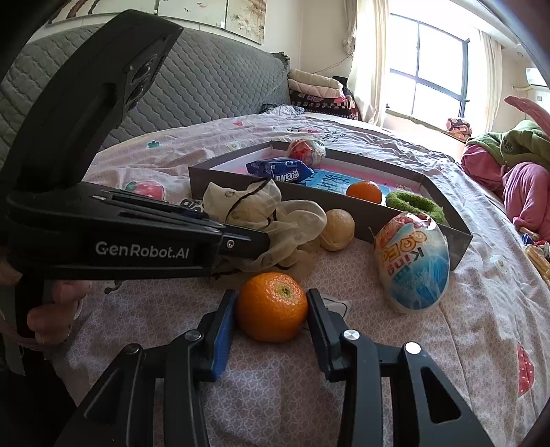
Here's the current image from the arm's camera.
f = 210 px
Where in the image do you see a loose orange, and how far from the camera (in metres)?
(x=272, y=306), 0.097 meters
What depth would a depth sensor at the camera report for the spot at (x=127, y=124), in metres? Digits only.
0.518
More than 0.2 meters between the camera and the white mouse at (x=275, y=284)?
No white mouse visible.
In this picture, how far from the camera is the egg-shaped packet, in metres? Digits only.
0.098
